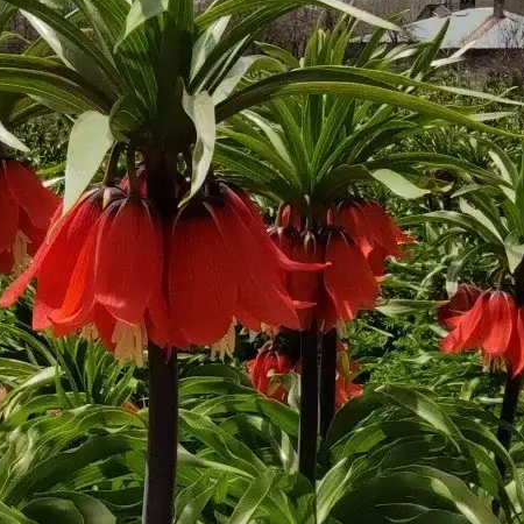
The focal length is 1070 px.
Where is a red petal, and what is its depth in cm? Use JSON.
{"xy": [200, 278], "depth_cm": 49.3}
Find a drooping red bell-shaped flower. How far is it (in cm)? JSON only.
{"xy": [157, 271], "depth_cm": 49.1}
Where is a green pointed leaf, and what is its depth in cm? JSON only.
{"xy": [85, 154], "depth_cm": 43.3}
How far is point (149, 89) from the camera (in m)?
0.496
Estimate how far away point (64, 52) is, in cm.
49.6
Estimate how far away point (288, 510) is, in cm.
73.4
